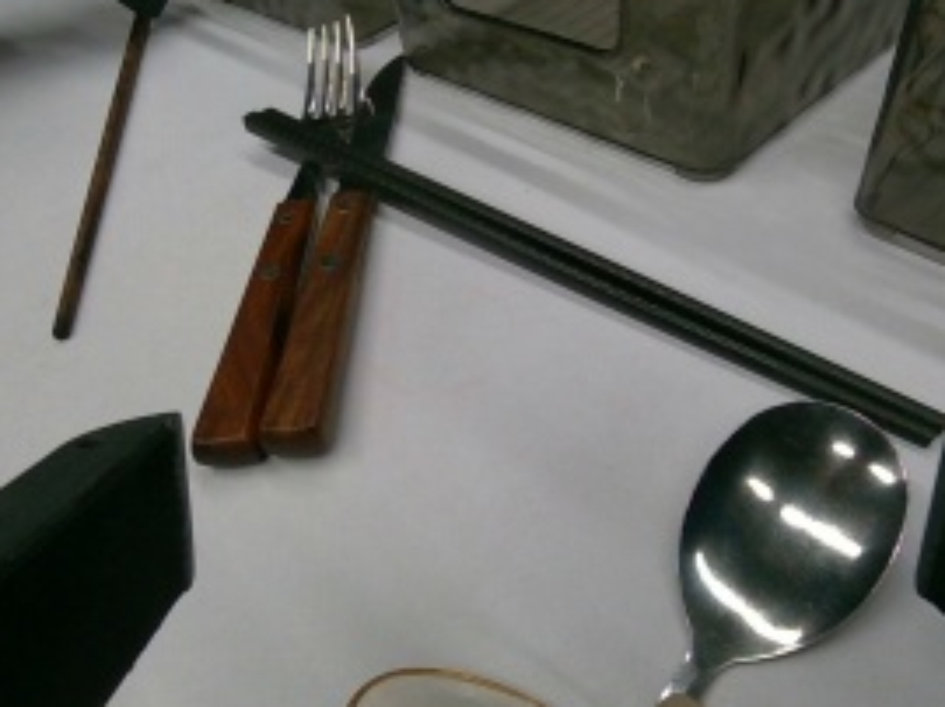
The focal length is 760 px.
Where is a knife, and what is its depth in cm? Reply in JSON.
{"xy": [299, 425], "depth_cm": 17.2}
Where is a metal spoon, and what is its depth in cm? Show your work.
Pixel: (792, 526)
Edges: (775, 657), (809, 404)
Apparent span = sqrt((809 - 775)**2 + (657 - 404)**2) = 255 px
Physical span ~ 4.7 cm
Distance from the camera = focal length * physical span / apparent span = 760 * 4.7 / 255 = 14.0 cm
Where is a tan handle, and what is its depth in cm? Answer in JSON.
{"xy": [225, 432], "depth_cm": 17.5}
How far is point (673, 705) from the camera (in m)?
0.126
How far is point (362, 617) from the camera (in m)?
0.152
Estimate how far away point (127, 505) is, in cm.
7.1
